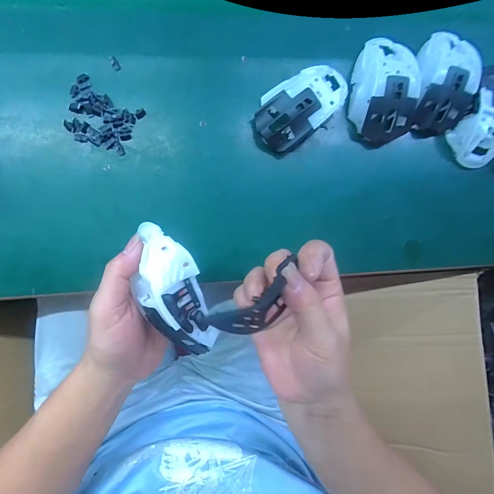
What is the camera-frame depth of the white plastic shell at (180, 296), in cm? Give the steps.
Opposite edges: (145, 221), (189, 354)
Physical size across the view ≈ 10.7 cm
Size in pixels = √((189 − 145)² + (354 − 221)²) = 140 px
Focal length ≈ 310 px
Distance = focal length × physical size / size in pixels = 310 × 10.7 / 140 = 23.7 cm
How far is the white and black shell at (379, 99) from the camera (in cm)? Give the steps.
Opposite edges: (388, 38), (378, 147)
Physical size across the view ≈ 12.5 cm
Size in pixels = √((388 − 378)² + (147 − 38)²) = 109 px
Distance = focal length × physical size / size in pixels = 310 × 12.5 / 109 = 35.6 cm
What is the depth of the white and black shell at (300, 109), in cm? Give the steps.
Opposite edges: (256, 138), (340, 74)
Physical size across the view ≈ 11.6 cm
Size in pixels = √((340 − 256)² + (138 − 74)²) = 106 px
Distance = focal length × physical size / size in pixels = 310 × 11.6 / 106 = 33.9 cm
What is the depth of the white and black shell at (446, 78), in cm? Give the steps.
Opposite edges: (447, 31), (438, 135)
Physical size across the view ≈ 12.2 cm
Size in pixels = √((447 − 438)² + (135 − 31)²) = 104 px
Distance = focal length × physical size / size in pixels = 310 × 12.2 / 104 = 36.4 cm
